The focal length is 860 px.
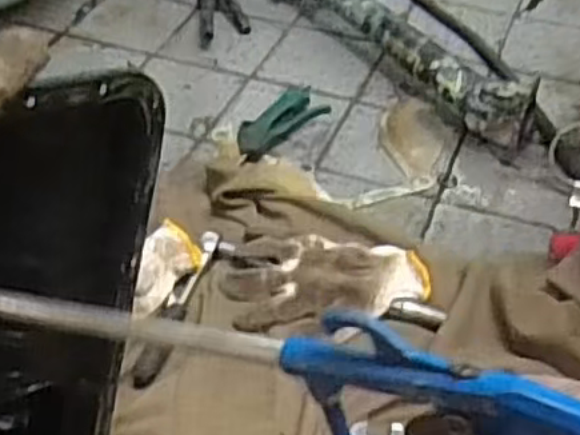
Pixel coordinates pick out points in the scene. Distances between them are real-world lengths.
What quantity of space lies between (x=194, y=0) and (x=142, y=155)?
74.0cm

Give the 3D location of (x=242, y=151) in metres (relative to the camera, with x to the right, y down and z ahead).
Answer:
(-0.057, -0.079, 1.019)

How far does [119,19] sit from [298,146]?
1.239 ft

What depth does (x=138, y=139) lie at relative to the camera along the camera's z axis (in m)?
0.57

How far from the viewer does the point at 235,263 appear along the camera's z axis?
2.887 feet

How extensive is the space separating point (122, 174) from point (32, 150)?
7.4 cm

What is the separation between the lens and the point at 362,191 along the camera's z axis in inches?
38.78

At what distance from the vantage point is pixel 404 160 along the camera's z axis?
1019mm

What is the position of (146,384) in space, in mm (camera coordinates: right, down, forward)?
(-134, 155, 793)

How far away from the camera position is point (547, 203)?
0.98 m

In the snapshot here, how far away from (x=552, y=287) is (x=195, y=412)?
0.37 metres

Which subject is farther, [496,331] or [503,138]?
[503,138]

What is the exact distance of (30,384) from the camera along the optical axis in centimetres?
63.1

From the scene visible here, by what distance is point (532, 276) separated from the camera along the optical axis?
0.89 m

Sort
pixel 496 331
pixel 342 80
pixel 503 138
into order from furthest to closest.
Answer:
pixel 342 80
pixel 503 138
pixel 496 331

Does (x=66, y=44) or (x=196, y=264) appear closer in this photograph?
(x=196, y=264)

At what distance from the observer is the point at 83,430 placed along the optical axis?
0.68 meters

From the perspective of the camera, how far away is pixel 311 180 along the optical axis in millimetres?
999

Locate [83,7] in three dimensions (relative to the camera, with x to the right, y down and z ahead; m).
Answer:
(-0.302, -0.307, 1.242)

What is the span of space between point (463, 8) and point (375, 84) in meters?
0.23

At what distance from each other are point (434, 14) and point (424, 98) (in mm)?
177

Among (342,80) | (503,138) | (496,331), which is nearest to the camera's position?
(496,331)
